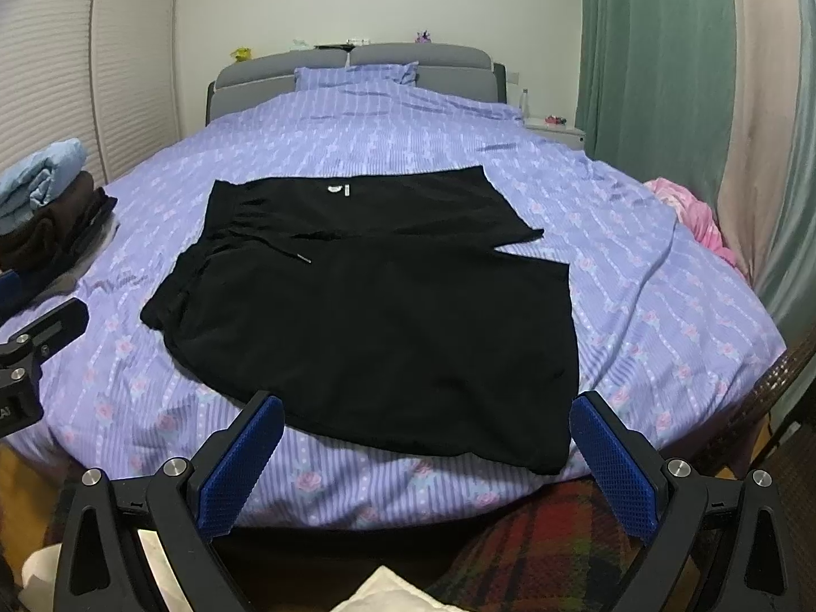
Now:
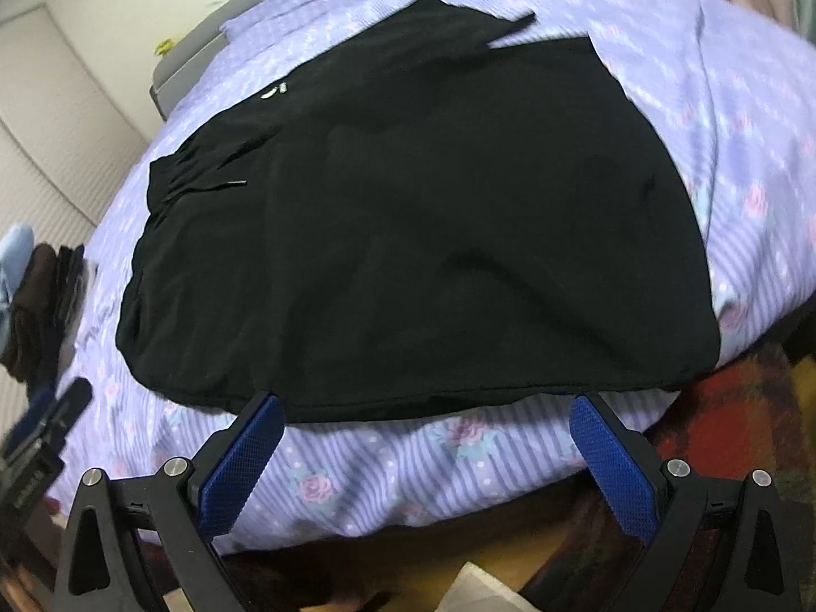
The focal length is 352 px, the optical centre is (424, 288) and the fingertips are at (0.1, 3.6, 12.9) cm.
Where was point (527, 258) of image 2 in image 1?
[480, 390]
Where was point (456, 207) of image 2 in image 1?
[451, 351]
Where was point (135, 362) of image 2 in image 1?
[179, 343]
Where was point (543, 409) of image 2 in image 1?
[465, 466]
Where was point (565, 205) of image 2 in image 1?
[508, 372]
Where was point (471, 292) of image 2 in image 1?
[447, 398]
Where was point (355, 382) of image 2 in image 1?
[369, 423]
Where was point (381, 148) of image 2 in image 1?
[416, 295]
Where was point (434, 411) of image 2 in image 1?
[407, 451]
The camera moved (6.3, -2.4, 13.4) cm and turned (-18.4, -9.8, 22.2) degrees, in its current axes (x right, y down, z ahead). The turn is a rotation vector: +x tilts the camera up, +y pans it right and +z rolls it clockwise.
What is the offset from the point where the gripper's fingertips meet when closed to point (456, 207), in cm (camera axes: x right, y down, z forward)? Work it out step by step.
Match in image 1: (451, 351)
Lens distortion: small
Without the rotation = (451, 351) rotated by (18.4, 9.8, -22.2) degrees = (513, 212)
Parallax in x = 513 − 456 = 57 px
Pixels from centre = 513 − 424 = 89 px
Depth = (focal length × move right − pixels from centre × move ahead) / parallax = (352 × 6.3 − 89 × 13.4) / 57 = (2217.6 − 1192.6) / 57 = 1025 / 57 = 18.0 cm
Right of the camera = (x − centre x) × depth / focal length = (456 − 424) × 18.0 / 352 = 1.6 cm
Down from the camera = (y − centre y) × depth / focal length = (207 − 288) × 18.0 / 352 = -4.1 cm
From the fingertips = (right, down, depth) − fingertips = (1.6, -4.1, 18.0) − (0.1, 3.6, 12.9) = (1.5, -7.7, 5.1) cm
If I closed now, would that point be between the fingertips? no
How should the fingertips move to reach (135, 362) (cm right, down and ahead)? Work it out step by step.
Match in image 1: (179, 343)
Lens distortion: too large to triangulate
Depth ≈ 21.7 cm
Right of the camera ≈ -24.5 cm
Down from the camera ≈ 6.2 cm
From the fingertips = (right, down, depth) − fingertips = (-24.5, 6.2, 21.7) − (0.1, 3.6, 12.9) = (-24.6, 2.6, 8.8) cm
If I closed now, would that point be between the fingertips? no
